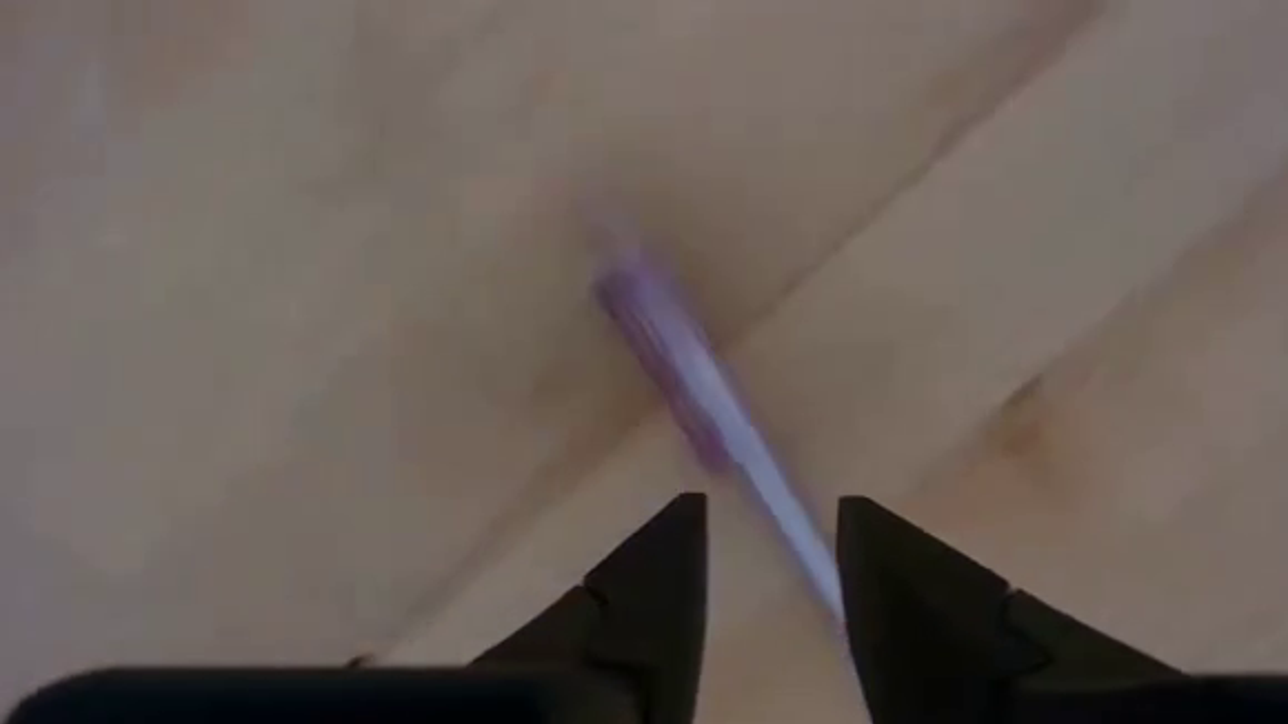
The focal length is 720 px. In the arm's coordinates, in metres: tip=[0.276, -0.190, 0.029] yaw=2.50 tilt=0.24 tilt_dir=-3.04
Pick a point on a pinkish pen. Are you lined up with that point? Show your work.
Pinkish pen: at (700, 427)
Where the gripper would land: (733, 466)
Gap right in the image ≈ -0.007 m
Gap up in the image ≈ 0.007 m
Image right, in the arm's axes = (cos(yaw), sin(yaw)) = (cos(2.50), sin(2.50)) = (-0.801, 0.598)
Image up, in the arm's axes = (-sin(yaw), cos(yaw)) = (-0.598, -0.801)
Move = gap right × image right + gap up × image up = -0.007 × (-0.801, 0.598) + 0.007 × (-0.598, -0.801) = (0.001, -0.010) m
Target = tip + move = (0.276, -0.190) + (0.001, -0.010) = (0.277, -0.200) m
Distance to move = √(0.001² + (-0.010)²) = 0.010 m
Lined up (within 0.02 m)? 0.010 < 0.02, so yes
